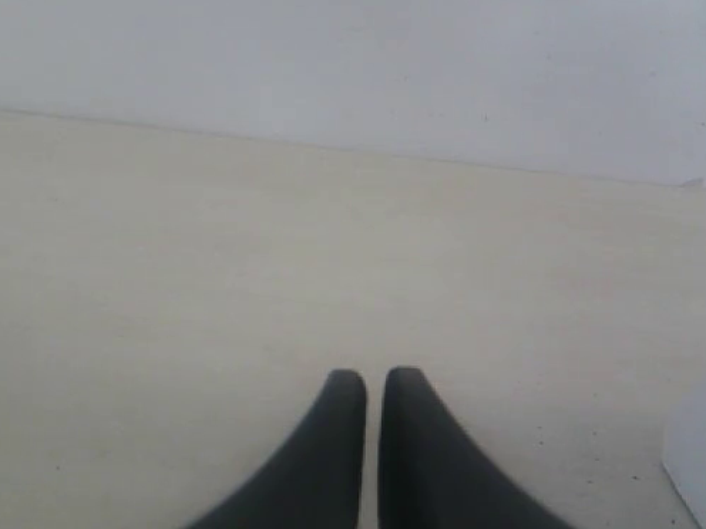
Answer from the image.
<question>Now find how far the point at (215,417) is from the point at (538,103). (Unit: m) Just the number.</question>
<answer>0.449</answer>
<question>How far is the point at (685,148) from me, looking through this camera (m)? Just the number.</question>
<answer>0.689</answer>
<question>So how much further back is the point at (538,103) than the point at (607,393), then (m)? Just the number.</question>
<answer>0.244</answer>
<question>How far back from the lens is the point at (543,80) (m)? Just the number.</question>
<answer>0.651</answer>
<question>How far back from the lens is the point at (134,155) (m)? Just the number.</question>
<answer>0.628</answer>
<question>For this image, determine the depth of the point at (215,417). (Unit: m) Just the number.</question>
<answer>0.374</answer>
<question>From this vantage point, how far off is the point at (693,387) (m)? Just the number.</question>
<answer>0.430</answer>
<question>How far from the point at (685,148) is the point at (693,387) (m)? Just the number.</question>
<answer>0.344</answer>
